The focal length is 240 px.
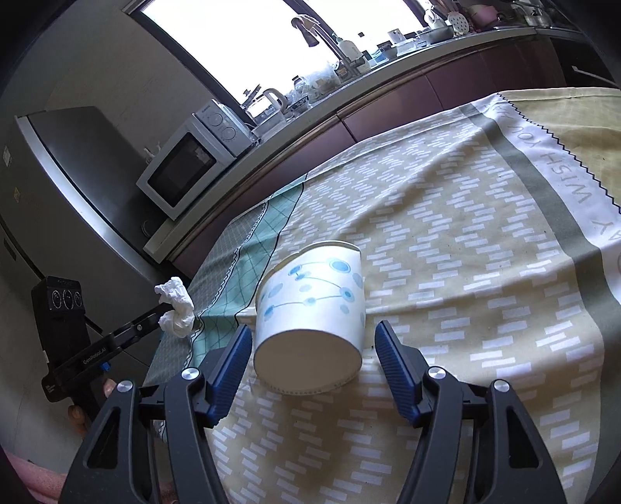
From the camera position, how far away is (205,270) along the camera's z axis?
1.344 ft

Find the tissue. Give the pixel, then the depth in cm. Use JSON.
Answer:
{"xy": [177, 306], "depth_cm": 19.5}

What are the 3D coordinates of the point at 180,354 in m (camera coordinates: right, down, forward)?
(-0.180, 0.117, 0.274)

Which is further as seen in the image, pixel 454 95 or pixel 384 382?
pixel 454 95

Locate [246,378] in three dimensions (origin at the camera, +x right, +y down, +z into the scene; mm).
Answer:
(-53, 89, 171)

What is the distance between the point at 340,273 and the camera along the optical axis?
12.7 centimetres

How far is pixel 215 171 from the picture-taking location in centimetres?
75.8

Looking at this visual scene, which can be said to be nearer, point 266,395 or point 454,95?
point 266,395

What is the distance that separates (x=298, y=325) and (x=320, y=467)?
8.3 cm

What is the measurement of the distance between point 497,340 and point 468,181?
137 mm

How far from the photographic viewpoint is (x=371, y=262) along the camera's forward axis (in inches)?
6.82

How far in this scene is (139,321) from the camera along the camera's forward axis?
0.570ft

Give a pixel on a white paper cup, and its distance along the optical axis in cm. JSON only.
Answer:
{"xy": [310, 302], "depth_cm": 10.7}

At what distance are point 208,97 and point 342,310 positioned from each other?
4.122 feet

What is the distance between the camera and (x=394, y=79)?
1.655 feet

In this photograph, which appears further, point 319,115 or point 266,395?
point 319,115

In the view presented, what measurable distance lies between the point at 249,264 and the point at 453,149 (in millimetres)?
273

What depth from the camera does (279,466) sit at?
0.105m

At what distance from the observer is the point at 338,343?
9.7cm
